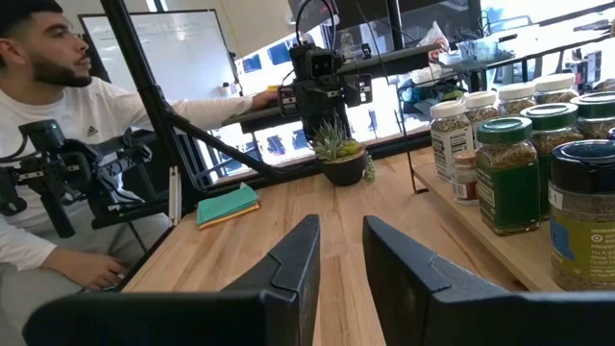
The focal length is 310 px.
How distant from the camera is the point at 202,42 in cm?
268.9

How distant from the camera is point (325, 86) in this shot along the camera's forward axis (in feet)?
1.905

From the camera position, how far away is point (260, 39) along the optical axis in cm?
298.5

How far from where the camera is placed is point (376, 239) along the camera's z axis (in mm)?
87

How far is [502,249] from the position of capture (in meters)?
0.289

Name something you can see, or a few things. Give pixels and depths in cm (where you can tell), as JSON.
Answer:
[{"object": "whiteboard", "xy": [183, 48], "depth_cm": 253.1}, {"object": "seated person", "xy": [56, 104]}]

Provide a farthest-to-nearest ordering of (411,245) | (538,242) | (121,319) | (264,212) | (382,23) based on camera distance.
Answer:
(382,23), (264,212), (538,242), (411,245), (121,319)

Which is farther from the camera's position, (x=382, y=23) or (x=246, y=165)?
(x=382, y=23)

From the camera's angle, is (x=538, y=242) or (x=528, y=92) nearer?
(x=538, y=242)

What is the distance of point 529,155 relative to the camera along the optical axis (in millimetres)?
277

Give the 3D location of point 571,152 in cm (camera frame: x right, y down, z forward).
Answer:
(17.6, -1.5, 21.0)

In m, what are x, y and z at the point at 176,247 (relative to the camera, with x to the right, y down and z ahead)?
(-0.254, 0.138, 0.580)

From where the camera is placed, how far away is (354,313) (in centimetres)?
32.3

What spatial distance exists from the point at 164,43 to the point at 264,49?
3.094ft

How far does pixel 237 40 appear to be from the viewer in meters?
2.976

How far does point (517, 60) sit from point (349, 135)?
169.9 cm

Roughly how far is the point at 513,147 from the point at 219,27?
305.9 centimetres

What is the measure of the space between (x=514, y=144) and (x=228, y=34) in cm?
313.2
